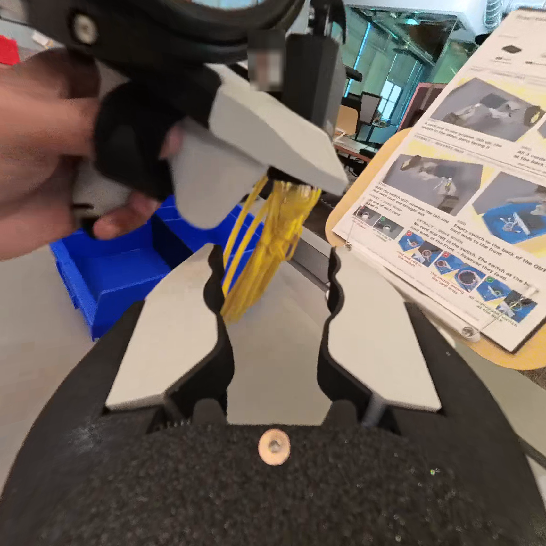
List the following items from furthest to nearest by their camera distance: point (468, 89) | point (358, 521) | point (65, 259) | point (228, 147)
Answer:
1. point (468, 89)
2. point (65, 259)
3. point (228, 147)
4. point (358, 521)

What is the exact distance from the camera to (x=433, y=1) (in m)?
3.751

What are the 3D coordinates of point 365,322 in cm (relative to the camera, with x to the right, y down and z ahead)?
(3.0, 1.6, 8.1)

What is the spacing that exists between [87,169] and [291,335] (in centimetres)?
34.7

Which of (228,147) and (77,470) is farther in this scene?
(228,147)

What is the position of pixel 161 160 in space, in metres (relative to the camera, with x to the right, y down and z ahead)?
(-0.042, -0.043, 0.098)

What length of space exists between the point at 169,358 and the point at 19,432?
29.8 centimetres

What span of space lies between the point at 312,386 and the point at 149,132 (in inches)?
13.64

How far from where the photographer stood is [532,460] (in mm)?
344

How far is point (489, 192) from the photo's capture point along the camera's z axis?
34.0 centimetres

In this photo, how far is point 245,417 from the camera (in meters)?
0.302

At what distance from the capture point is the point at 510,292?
31.0cm

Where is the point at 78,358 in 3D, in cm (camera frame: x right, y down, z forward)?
(-22.8, 10.0, 31.1)

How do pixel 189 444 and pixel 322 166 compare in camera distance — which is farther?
pixel 322 166

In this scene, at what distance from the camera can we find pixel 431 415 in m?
0.059

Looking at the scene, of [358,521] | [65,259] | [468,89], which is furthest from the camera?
[468,89]

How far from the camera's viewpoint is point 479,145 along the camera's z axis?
356mm

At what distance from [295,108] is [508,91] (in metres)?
0.458

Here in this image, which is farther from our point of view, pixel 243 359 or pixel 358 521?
pixel 243 359

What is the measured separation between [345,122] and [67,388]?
2999mm

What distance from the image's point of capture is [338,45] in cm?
9.2

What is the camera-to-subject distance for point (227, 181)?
10.2cm

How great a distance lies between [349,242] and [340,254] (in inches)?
12.81
